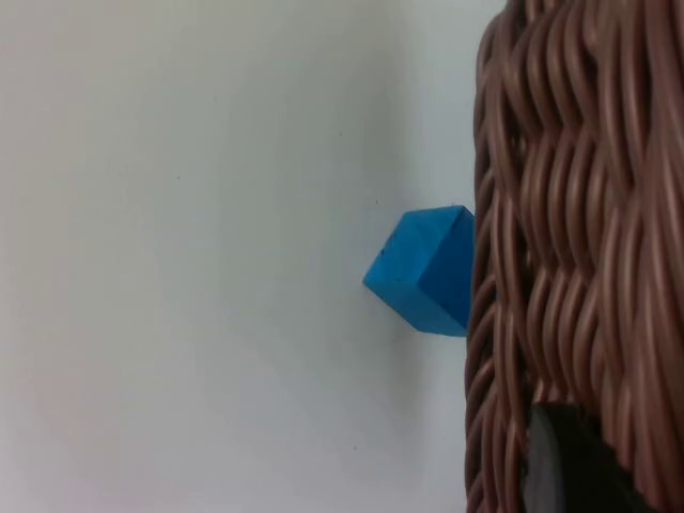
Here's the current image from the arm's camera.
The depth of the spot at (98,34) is 11.4 inches.
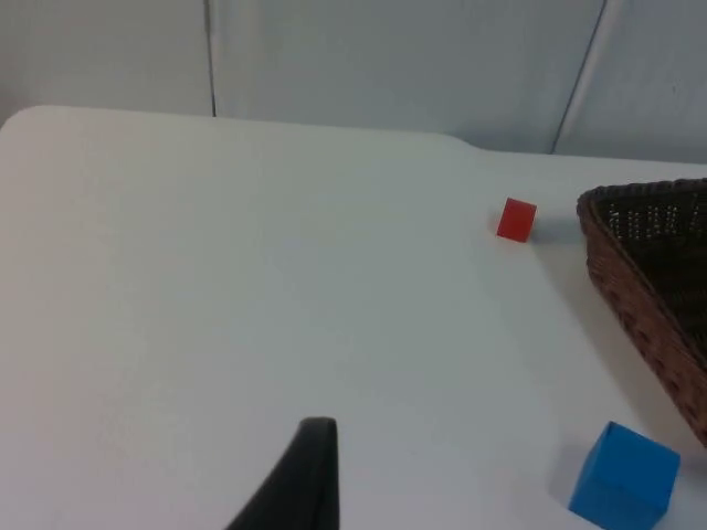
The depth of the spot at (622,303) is 22.5 inches.
